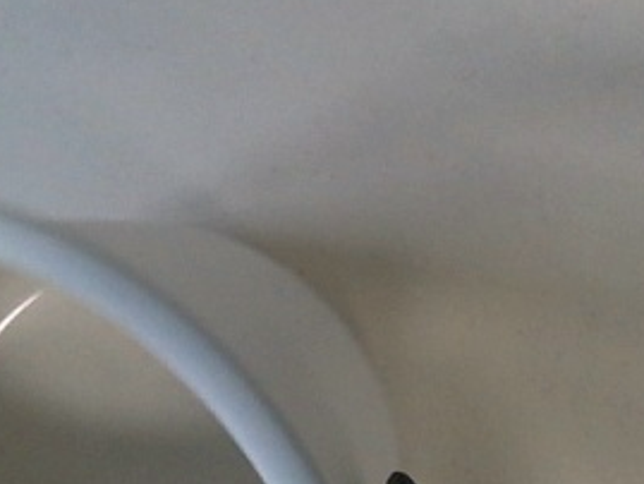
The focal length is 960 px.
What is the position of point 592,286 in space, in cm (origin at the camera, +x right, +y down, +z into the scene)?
(4.4, 0.7, 15.7)

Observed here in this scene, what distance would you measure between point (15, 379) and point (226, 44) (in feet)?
0.229

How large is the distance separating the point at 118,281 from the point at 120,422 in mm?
95

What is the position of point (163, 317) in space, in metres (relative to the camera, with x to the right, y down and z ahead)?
(-0.012, 0.006, 0.074)

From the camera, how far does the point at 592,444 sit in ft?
0.507

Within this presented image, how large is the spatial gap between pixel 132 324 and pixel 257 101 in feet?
0.322

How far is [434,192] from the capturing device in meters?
0.162

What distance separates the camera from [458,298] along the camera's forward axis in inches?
6.28

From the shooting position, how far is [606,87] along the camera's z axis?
0.159 m

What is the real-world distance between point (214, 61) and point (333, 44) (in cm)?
2.1

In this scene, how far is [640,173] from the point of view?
15.7 centimetres

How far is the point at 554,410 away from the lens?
0.156 m

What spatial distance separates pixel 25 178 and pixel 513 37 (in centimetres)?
8.9

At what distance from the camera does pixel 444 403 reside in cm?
15.8

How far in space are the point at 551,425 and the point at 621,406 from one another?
0.037 feet

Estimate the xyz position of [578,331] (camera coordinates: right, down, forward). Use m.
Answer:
(0.041, 0.015, 0.156)

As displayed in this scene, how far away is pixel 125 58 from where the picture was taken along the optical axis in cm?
17.1

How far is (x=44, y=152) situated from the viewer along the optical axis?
17.2cm
